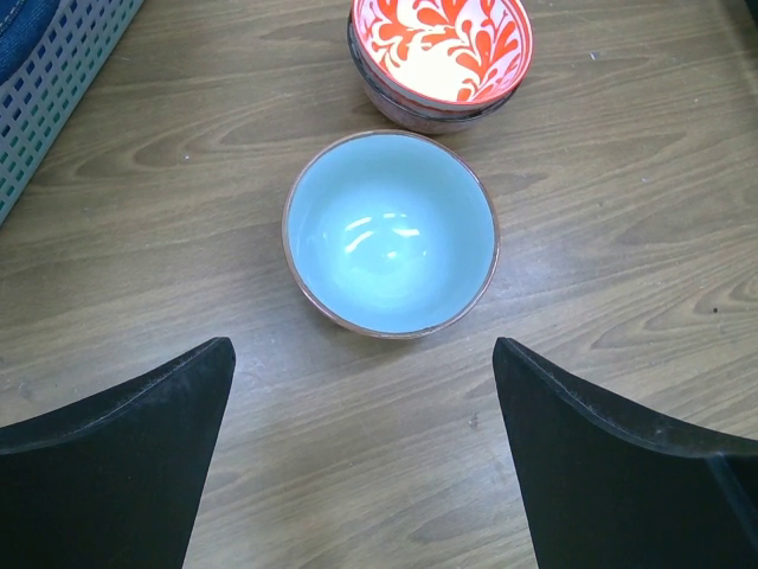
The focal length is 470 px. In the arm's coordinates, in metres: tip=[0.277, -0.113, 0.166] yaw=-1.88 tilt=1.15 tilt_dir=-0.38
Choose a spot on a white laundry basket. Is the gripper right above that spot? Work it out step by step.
White laundry basket: pixel (40, 95)
Where the gripper would land: (337, 383)
Error right in the picture ≈ -0.168 m
Error up in the picture ≈ 0.148 m
Picture right, in the arm's axes = (cos(yaw), sin(yaw)) = (cos(-1.88), sin(-1.88)) = (-0.304, -0.953)
Picture up, in the arm's axes = (-sin(yaw), cos(yaw)) = (0.953, -0.304)
Move = error right · picture right + error up · picture up = -0.168 · (-0.304, -0.953) + 0.148 · (0.953, -0.304) = (0.192, 0.115) m
Goal = tip + move = (0.277, -0.113) + (0.192, 0.115) = (0.469, 0.002) m
Distance to move = √(0.192² + 0.115²) = 0.224 m
Lined up (within 0.02 m)? 0.224 ≥ 0.02, so no
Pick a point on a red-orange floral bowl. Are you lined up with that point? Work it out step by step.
Red-orange floral bowl: pixel (443, 53)
Where the gripper would land: (337, 383)
Error right in the picture ≈ 0.067 m
Error up in the picture ≈ 0.226 m
Picture right, in the arm's axes = (cos(yaw), sin(yaw)) = (cos(-1.88), sin(-1.88)) = (-0.304, -0.953)
Picture up, in the arm's axes = (-sin(yaw), cos(yaw)) = (0.953, -0.304)
Move = error right · picture right + error up · picture up = 0.067 · (-0.304, -0.953) + 0.226 · (0.953, -0.304) = (0.195, -0.133) m
Goal = tip + move = (0.277, -0.113) + (0.195, -0.133) = (0.472, -0.246) m
Distance to move = √(0.195² + (-0.133)²) = 0.236 m
Lined up (within 0.02 m)? 0.236 ≥ 0.02, so no
